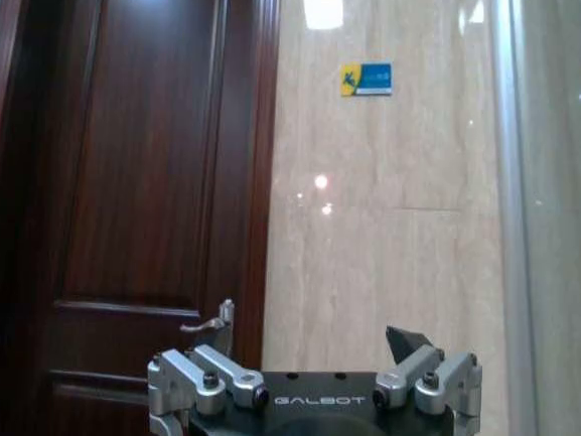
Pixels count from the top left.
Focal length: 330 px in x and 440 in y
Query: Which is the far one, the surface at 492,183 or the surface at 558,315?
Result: surface at 492,183
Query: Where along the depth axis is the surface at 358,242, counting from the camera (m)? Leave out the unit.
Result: 0.707
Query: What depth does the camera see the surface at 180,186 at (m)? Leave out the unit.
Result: 0.881
